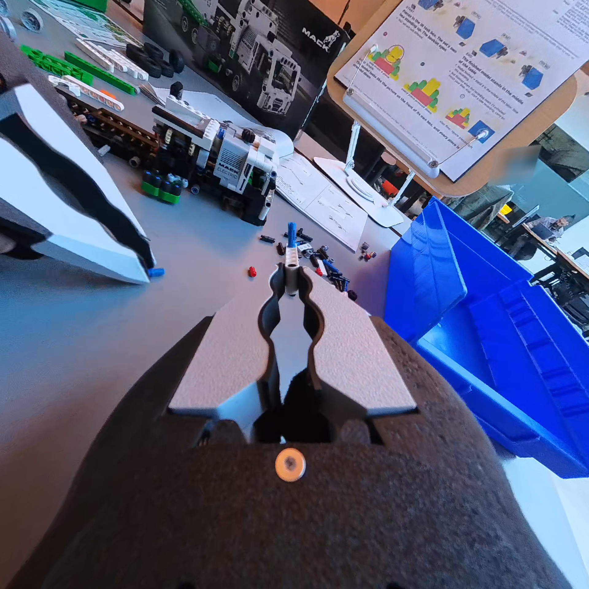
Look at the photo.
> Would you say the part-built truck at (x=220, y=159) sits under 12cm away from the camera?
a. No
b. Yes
a
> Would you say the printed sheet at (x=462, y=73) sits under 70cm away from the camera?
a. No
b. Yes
b
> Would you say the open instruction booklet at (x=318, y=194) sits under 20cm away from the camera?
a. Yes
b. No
b
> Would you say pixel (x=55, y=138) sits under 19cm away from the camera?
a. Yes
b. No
a
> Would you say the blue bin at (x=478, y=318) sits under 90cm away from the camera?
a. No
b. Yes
b
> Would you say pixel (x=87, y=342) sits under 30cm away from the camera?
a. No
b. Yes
b
